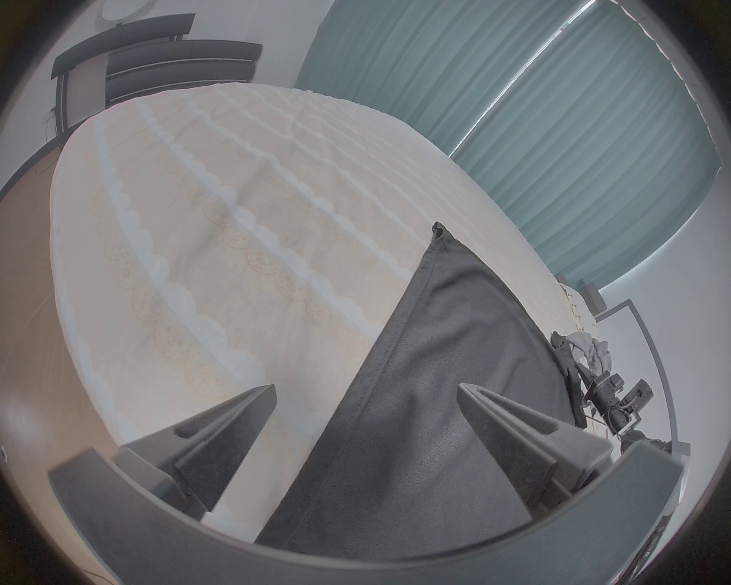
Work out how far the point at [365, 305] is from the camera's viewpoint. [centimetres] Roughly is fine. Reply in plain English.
Somewhere near 16 cm.
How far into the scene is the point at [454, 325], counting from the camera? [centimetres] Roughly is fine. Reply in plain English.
Maybe 19 cm.
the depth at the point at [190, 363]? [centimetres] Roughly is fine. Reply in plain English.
Roughly 8 cm.
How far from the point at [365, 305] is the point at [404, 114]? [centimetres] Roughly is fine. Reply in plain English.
My estimate is 175 cm.
